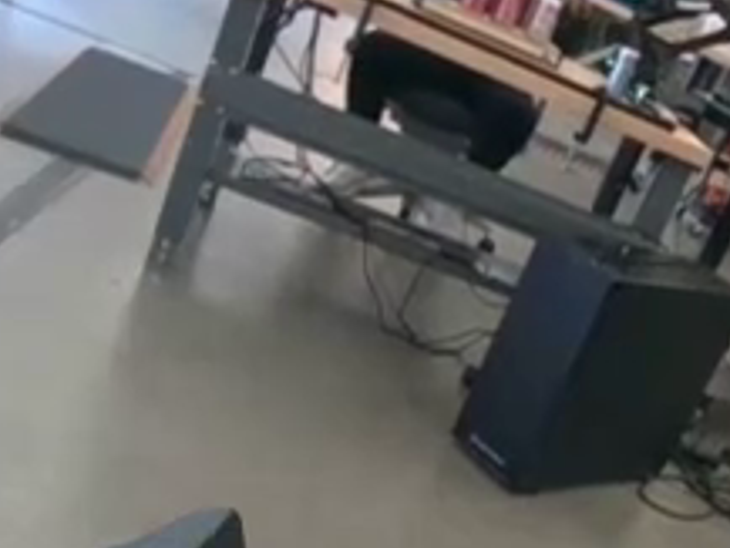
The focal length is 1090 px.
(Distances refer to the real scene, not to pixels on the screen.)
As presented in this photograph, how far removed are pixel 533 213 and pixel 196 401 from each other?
86.9 centimetres

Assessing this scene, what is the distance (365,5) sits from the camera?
2300 mm

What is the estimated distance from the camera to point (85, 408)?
89.79 inches

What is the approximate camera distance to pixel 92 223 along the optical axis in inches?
124.17

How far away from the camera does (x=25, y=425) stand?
2159 mm

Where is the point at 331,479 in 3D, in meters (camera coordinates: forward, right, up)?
(2.333, -0.065, -0.438)

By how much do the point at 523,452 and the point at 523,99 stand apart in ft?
3.178

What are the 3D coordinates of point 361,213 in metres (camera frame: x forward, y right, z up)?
(3.072, 0.003, 0.162)

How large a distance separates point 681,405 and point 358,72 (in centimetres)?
124.9

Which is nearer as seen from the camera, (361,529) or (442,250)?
(361,529)

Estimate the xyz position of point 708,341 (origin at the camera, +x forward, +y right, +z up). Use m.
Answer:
(2.535, 0.827, -0.159)

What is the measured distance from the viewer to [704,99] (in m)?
2.870

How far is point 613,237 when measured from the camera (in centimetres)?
254.7

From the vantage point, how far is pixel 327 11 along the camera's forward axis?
231.9 cm

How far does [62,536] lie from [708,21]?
1.975 meters

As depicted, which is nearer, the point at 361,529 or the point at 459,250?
the point at 361,529

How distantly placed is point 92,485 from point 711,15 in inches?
73.54

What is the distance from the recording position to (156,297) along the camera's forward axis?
9.384 feet

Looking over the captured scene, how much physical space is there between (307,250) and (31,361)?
129.1 cm

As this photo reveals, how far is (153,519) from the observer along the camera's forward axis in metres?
1.995
